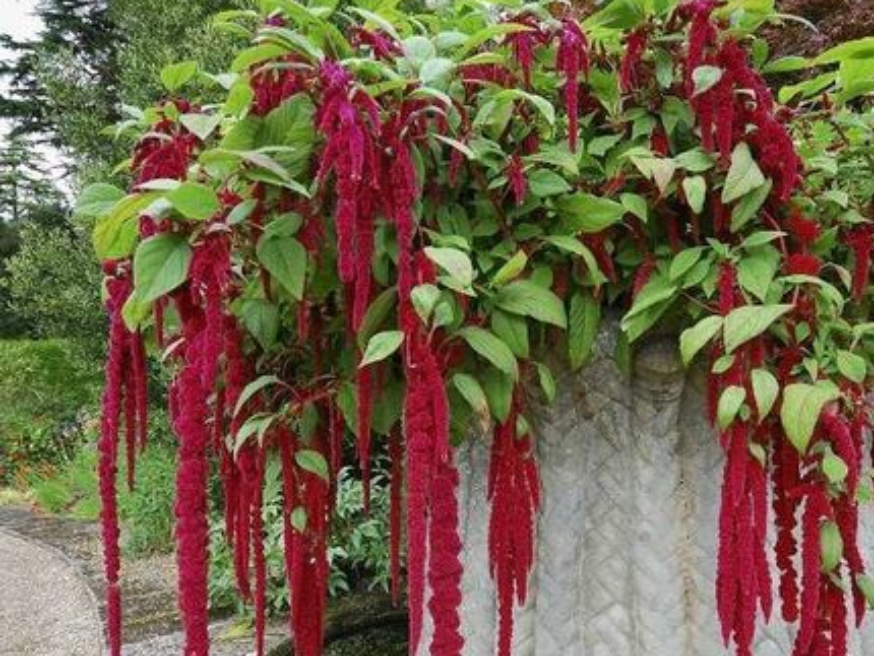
What is the direct line distance between the green leaf at (862, 49) and the white stone urn at (631, 628) in cm? Digits only.
Answer:
83
I'd like the distance from the camera to the green leaf at (862, 49). Measure in cm. Digits only.
Answer:
139
